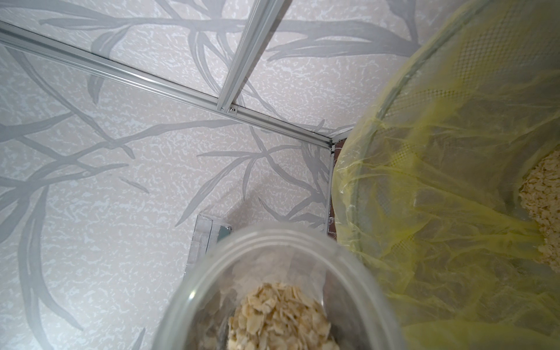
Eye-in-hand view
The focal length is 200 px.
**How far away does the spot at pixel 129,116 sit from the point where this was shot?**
Maybe 504 mm.

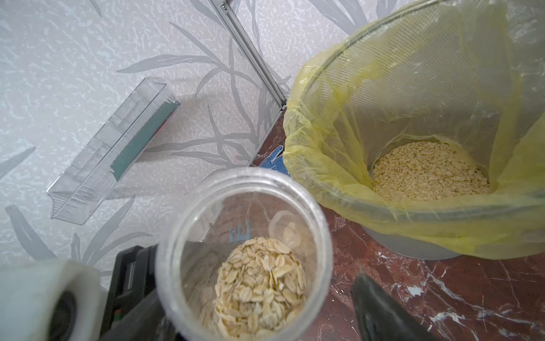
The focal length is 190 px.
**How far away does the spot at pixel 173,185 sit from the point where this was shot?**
Maybe 644 mm.

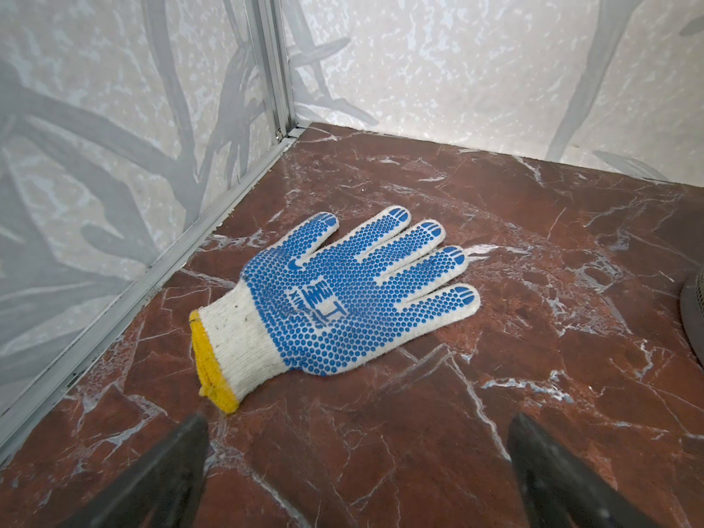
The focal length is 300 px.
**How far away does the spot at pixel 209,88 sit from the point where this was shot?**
Maybe 342 mm.

